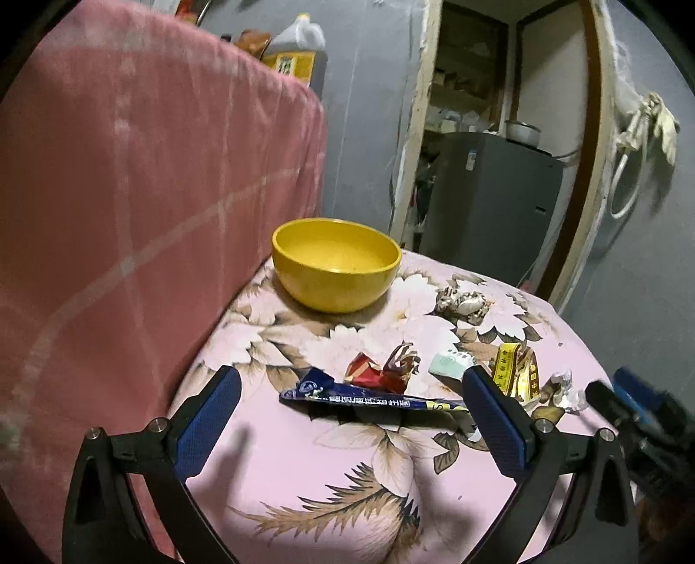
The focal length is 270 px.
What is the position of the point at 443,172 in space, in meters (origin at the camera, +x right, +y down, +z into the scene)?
(0.506, -0.647, 1.268)

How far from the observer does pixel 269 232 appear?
0.318 meters

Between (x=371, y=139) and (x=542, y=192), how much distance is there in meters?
0.914

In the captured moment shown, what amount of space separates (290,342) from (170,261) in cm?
12.0

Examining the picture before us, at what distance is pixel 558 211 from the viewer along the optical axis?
0.957m

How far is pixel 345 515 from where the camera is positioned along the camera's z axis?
0.109 meters

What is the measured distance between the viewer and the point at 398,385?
18.7 cm

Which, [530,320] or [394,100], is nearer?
[530,320]

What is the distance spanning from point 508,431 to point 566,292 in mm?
1058

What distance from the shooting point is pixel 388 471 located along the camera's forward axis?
135 millimetres

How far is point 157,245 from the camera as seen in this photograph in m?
0.116

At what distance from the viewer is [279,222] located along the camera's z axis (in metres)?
0.341

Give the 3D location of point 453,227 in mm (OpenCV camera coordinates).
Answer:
(487, -302, 1152)

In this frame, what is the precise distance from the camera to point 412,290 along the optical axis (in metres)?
0.313

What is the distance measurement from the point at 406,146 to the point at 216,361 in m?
0.644

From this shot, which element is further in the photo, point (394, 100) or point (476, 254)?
point (476, 254)

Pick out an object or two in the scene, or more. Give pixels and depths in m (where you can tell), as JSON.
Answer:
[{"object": "pink cloth", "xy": [130, 195], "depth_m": 0.084}, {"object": "pink flowered table", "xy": [304, 468], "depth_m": 0.129}, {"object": "red wrapper", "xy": [384, 373], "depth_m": 0.192}, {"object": "yellow wrapper", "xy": [514, 368], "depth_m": 0.180}, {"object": "yellow bowl", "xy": [333, 264]}, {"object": "long dark blue wrapper", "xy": [369, 399], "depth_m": 0.158}]

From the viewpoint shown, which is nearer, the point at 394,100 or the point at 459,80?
the point at 394,100
